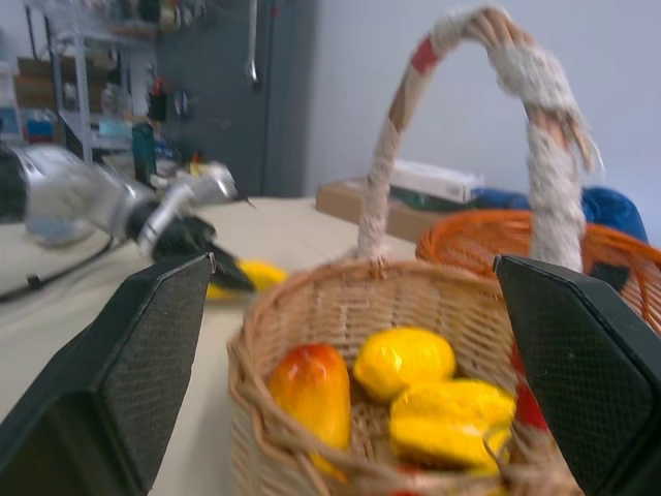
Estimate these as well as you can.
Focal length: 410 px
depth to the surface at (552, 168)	13.9 cm
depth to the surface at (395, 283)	31.5 cm
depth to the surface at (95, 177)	36.4 cm
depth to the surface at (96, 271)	47.4 cm
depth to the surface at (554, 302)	7.7 cm
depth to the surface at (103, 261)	49.5 cm
